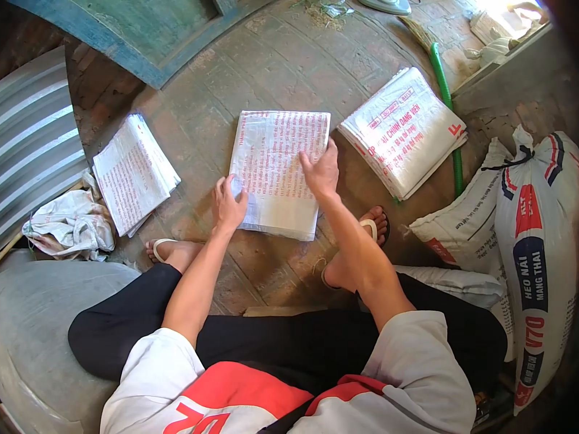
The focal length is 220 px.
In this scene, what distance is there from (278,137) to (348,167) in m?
0.212

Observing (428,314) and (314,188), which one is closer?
(428,314)

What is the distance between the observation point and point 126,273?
21.79 inches

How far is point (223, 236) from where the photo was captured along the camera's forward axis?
490 mm

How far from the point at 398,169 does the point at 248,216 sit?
0.432m

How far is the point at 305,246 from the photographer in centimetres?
62.6

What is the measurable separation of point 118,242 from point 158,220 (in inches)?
9.29

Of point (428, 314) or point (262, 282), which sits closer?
point (428, 314)

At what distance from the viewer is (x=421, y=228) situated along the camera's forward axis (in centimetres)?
45.4

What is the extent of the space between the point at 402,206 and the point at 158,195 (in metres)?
0.721

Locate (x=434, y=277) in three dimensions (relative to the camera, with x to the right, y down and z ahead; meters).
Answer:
(0.334, 0.137, 0.416)

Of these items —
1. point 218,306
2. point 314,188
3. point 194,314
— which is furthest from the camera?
point 218,306

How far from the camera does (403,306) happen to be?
0.278 metres

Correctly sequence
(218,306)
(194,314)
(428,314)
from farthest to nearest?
(218,306)
(194,314)
(428,314)

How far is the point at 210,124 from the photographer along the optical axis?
621mm

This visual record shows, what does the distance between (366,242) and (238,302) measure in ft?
1.490

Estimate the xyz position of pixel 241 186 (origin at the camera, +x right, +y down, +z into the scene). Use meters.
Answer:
(-0.133, -0.086, 0.607)

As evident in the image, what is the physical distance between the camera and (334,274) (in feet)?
1.664

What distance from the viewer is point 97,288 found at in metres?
0.372

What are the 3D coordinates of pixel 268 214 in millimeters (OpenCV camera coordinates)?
(-57, -6, 600)

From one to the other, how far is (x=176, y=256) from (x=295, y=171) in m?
0.385

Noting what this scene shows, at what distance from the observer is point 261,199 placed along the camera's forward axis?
603 millimetres

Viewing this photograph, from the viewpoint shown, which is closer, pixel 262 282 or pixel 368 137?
pixel 368 137
